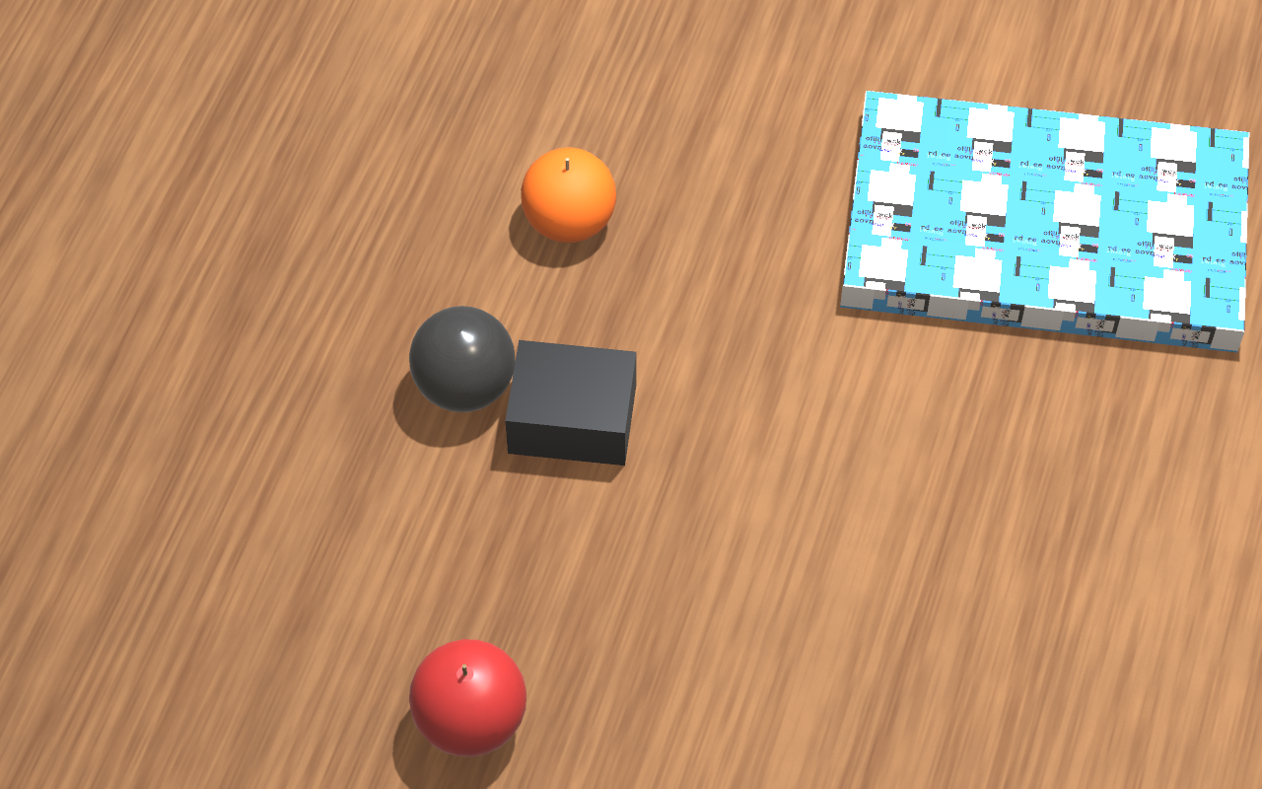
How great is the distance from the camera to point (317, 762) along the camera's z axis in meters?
1.62

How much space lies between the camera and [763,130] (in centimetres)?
186.3

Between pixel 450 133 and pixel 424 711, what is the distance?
45.7 cm

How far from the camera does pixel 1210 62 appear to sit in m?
1.89

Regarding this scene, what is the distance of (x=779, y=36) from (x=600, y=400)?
0.35m

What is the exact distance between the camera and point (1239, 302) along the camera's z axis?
1757 mm

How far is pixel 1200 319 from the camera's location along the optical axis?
175.0cm

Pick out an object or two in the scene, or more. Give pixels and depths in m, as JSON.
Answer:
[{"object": "ball", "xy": [461, 359], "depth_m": 1.692}, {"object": "box", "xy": [1049, 221], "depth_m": 1.791}]

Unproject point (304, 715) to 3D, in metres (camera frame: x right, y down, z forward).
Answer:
(-0.194, 0.191, 1.632)

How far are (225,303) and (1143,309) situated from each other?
0.59 meters

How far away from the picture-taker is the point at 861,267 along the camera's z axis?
5.811ft

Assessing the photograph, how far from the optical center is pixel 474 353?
1694mm

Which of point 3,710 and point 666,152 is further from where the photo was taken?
point 666,152

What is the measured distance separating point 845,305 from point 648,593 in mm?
245

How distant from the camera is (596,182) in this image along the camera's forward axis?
69.88 inches

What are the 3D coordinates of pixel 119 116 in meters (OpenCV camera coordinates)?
(-0.348, -0.189, 1.869)

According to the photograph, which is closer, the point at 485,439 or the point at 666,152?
the point at 485,439
